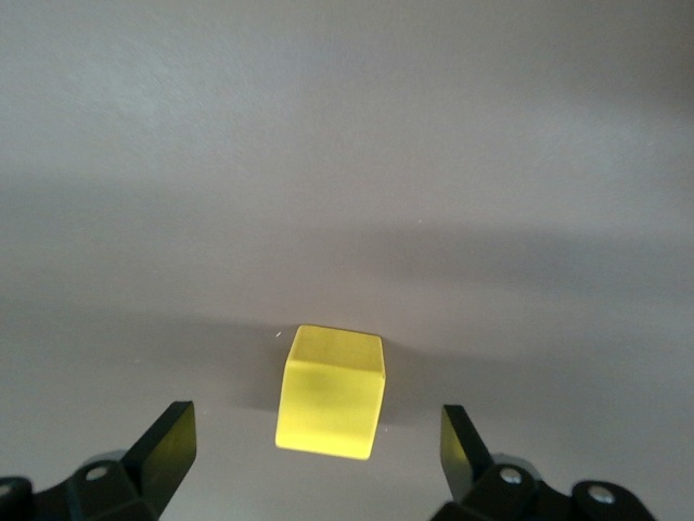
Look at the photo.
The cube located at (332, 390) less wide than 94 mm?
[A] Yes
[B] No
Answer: A
